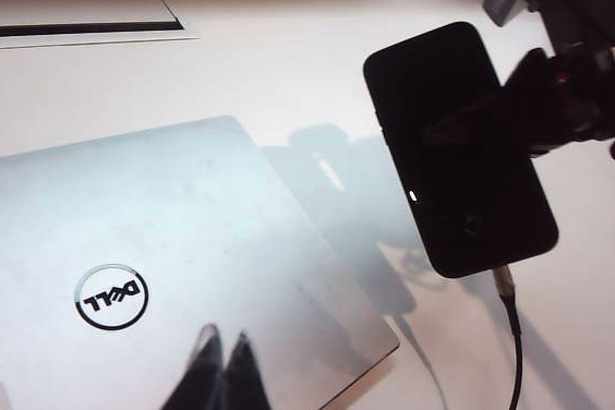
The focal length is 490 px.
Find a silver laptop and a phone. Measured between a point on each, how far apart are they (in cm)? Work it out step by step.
Silver laptop: at (77, 263), depth: about 28.7 cm
Phone: at (478, 202), depth: about 31.6 cm
Offset in the image plane: about 24.5 cm
Depth offset = 31.6 - 28.7 = 2.9 cm
Straight-line distance = sqrt(offset in the image plane^2 + depth offset^2) = sqrt(24.5^2 + 2.9^2) = 24.7 cm
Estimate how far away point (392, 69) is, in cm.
34.9
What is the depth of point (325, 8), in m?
0.705
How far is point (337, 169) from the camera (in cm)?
47.1
